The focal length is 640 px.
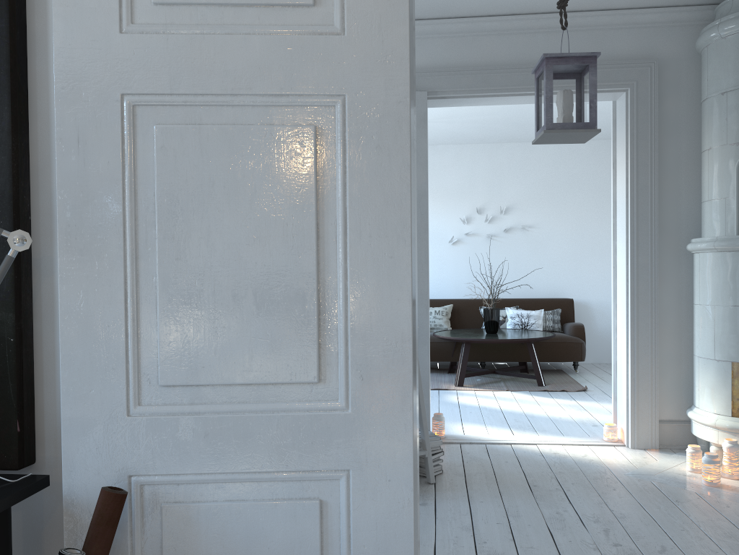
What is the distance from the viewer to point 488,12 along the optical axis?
409 cm

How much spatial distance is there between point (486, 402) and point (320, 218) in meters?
4.74

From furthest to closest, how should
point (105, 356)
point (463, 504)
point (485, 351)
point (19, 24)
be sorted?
point (485, 351) > point (463, 504) > point (19, 24) > point (105, 356)

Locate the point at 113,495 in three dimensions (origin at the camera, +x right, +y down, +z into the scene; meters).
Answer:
(-0.46, 0.37, 1.14)

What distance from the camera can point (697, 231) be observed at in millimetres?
4137

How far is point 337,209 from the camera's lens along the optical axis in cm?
123

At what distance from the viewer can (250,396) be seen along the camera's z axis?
1229 millimetres

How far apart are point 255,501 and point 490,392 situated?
521cm

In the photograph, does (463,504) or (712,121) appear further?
(712,121)

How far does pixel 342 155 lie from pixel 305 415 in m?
0.50

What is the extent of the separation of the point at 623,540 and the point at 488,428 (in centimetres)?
202

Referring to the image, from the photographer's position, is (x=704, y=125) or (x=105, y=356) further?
(x=704, y=125)

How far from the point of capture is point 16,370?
134 cm

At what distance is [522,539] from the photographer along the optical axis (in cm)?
276

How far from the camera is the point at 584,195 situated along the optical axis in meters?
8.06

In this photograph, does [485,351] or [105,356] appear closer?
[105,356]

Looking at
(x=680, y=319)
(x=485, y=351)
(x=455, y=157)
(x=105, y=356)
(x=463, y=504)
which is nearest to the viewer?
(x=105, y=356)

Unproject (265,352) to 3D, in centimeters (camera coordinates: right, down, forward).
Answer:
(-20, 12, 122)

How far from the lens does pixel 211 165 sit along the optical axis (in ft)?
3.96

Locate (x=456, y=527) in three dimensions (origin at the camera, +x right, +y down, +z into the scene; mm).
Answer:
(394, 1077, 2901)

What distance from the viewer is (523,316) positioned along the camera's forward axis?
7612 mm

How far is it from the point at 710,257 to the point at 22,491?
12.2ft

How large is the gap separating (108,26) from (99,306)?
0.52 m
